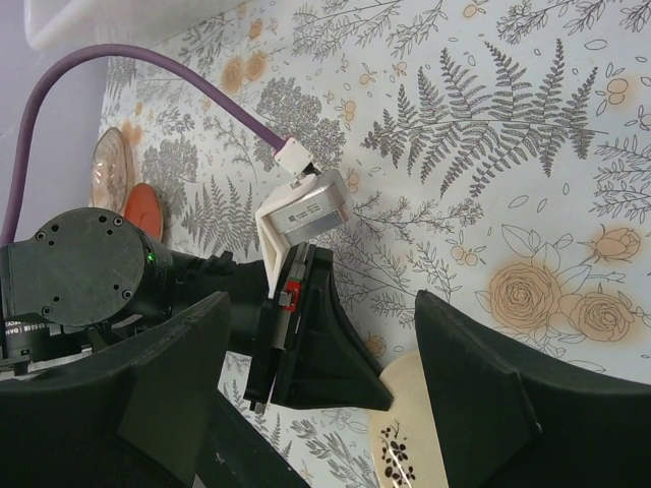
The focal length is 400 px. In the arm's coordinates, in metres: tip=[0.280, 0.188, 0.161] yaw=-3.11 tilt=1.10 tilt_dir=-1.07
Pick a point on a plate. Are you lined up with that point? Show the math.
Plate: pixel (408, 458)
Where the gripper would land if it went straight down: (474, 286)
Gap right in the picture ≈ -0.051 m
Gap up in the picture ≈ -0.125 m
Picture right, in the arm's axes = (cos(yaw), sin(yaw)) = (cos(-3.11), sin(-3.11)) = (-1.000, -0.032)
Picture up, in the arm's axes = (-sin(yaw), cos(yaw)) = (0.032, -1.000)
Move = gap right × picture right + gap up × picture up = -0.051 × (-1.000, -0.032) + (-0.125) × (0.032, -1.000) = (0.047, 0.127) m
Target = tip + move = (0.280, 0.188) + (0.047, 0.127) = (0.327, 0.315) m
Distance to move = √(0.047² + 0.127²) = 0.135 m
Lined up (within 0.02 m)? 0.135 ≥ 0.02, so no
